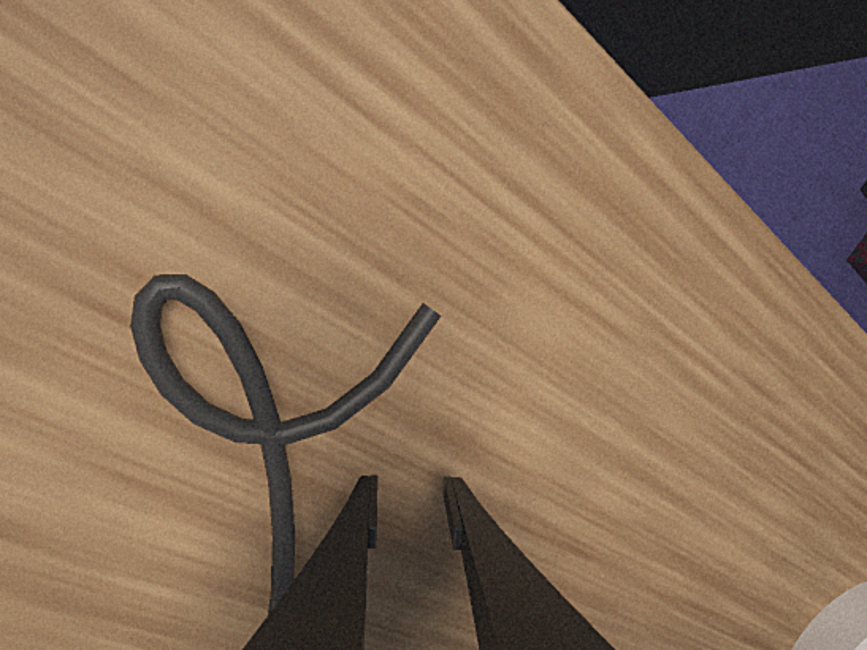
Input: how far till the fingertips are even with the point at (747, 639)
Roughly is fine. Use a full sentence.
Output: Measured along the approach axis, the fingertips are short of the point at (747, 639) by 5 centimeters.
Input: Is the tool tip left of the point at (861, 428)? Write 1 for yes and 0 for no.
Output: 1
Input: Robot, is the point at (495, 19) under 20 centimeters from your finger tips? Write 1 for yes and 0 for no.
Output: 1
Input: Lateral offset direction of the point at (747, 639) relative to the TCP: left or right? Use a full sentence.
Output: Relative to the gripper, the point at (747, 639) is on the right.
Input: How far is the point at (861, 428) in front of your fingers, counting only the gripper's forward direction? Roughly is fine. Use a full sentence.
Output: In the pointing direction, the distance still to close between the jaws and the point at (861, 428) is 6 centimeters.
